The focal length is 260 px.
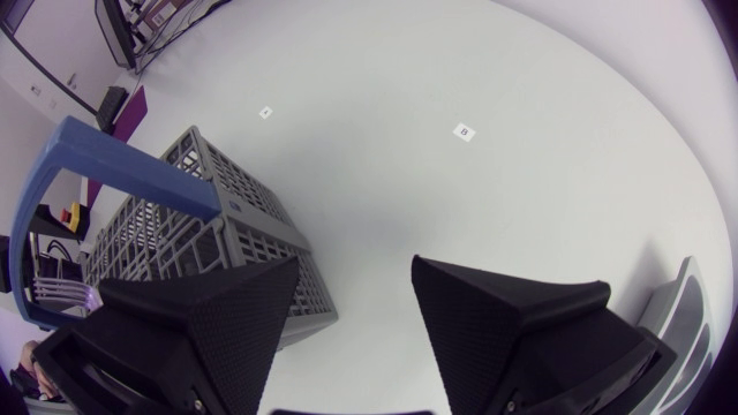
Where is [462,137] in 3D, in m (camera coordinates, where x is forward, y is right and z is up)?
(0.227, 0.097, 0.053)

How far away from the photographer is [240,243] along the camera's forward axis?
0.402ft

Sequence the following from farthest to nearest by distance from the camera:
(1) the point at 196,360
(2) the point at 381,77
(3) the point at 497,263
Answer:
(2) the point at 381,77
(3) the point at 497,263
(1) the point at 196,360

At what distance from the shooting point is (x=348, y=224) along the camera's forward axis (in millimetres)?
226

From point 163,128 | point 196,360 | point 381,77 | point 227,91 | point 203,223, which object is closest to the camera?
point 196,360

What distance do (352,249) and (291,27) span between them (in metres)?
0.394

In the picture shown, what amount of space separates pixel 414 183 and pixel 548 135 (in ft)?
0.484

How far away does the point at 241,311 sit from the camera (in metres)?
0.063

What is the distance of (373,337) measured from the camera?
0.610 feet

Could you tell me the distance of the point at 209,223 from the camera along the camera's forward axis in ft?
0.381

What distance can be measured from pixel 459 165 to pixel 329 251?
0.449 ft

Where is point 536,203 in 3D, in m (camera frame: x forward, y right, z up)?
(0.188, 0.153, -0.008)

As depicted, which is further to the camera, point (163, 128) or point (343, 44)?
point (163, 128)

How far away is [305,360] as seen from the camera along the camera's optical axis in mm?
191

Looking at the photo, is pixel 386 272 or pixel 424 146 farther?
pixel 424 146

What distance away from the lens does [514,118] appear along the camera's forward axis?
21.9 centimetres

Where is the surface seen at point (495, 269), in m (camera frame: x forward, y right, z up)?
(0.181, 0.108, -0.059)

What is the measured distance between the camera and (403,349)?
0.579 feet

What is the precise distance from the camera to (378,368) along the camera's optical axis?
0.574ft

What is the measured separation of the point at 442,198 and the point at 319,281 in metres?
0.122

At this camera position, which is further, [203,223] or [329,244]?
[329,244]

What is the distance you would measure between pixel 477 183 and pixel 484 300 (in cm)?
16.9

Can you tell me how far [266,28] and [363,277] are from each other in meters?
0.472
